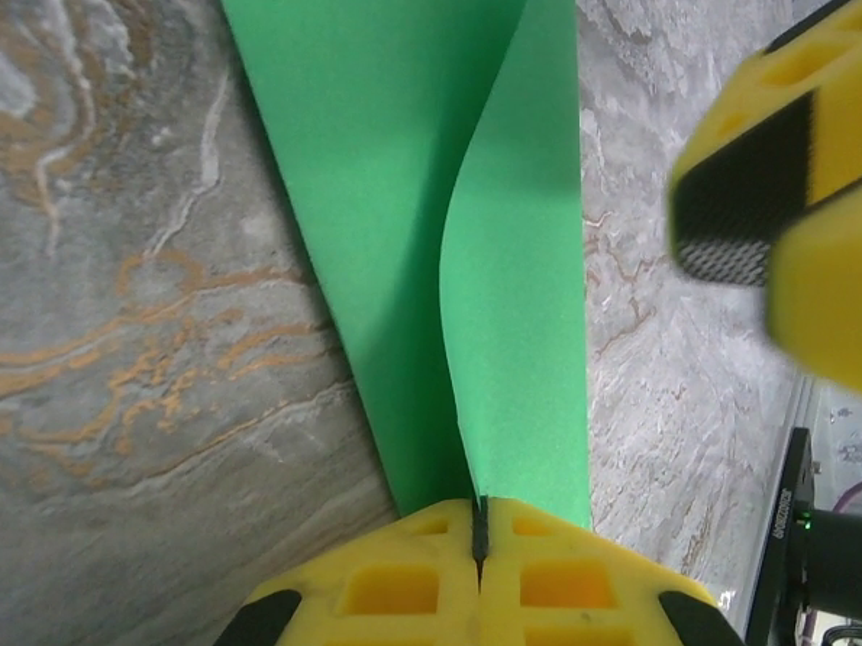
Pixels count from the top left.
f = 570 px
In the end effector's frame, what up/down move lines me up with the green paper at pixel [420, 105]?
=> 64 millimetres up.
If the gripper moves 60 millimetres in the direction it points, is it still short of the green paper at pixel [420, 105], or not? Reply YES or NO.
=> NO.
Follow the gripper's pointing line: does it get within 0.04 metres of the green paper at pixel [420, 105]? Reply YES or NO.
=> NO.
